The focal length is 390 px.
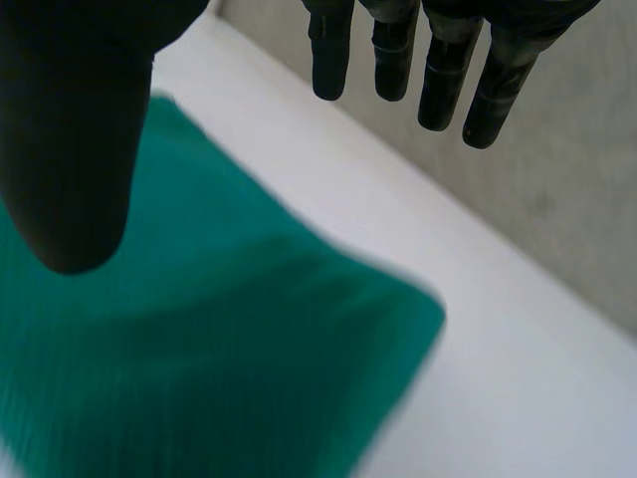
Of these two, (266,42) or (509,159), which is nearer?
(509,159)

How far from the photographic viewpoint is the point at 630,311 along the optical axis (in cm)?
51.1

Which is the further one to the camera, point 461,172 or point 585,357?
point 461,172

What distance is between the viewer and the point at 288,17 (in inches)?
30.62

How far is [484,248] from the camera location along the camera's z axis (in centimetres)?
54.0

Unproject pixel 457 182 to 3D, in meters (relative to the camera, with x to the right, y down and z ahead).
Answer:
(0.227, -0.084, 0.624)

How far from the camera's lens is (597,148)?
1.667 feet

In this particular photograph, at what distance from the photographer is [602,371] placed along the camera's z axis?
0.434 metres

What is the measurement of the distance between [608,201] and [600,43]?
201mm

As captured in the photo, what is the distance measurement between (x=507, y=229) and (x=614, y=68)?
0.790ft

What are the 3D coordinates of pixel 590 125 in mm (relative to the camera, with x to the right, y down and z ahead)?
(361, -144, 509)

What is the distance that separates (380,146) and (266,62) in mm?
291

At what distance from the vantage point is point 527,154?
559 mm

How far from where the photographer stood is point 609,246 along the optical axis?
1.689ft

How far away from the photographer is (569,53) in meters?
0.512

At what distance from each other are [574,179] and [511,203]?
0.086 m

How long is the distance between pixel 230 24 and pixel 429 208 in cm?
63.8

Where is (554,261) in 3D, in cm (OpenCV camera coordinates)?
(34.3, 3.7, 55.6)

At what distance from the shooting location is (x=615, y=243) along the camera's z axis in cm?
51.1

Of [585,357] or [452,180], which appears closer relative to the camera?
[585,357]

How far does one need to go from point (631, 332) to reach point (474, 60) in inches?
17.11
